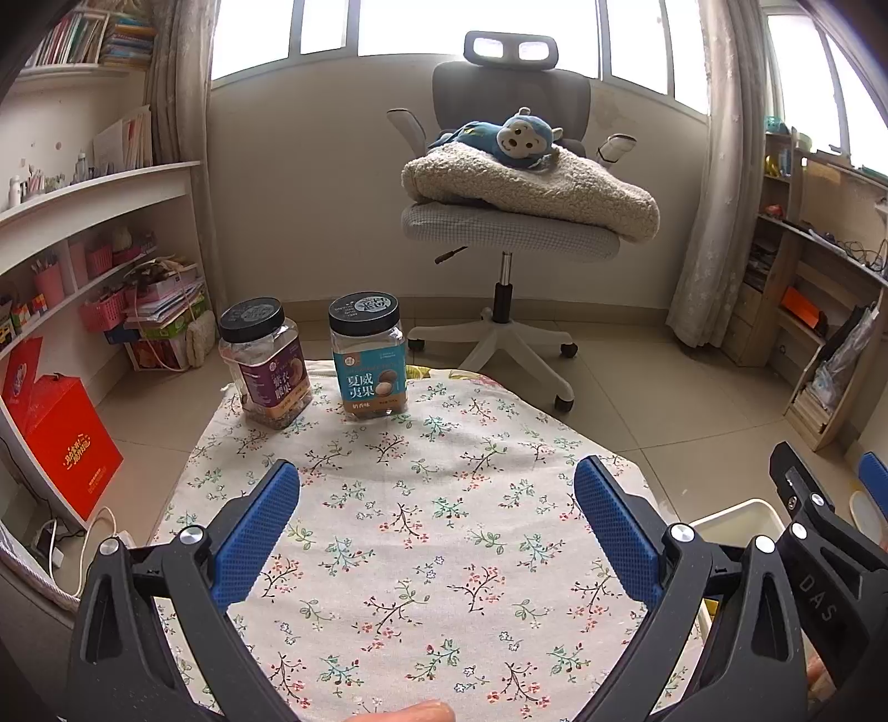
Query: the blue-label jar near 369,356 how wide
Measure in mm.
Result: 93
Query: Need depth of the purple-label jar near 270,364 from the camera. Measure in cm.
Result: 40.4
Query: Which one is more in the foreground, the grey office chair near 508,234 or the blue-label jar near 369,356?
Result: blue-label jar
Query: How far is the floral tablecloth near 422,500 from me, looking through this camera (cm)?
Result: 37.0
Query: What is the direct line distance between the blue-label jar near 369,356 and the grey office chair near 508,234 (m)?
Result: 0.383
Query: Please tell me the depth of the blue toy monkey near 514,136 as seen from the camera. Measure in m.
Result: 0.571
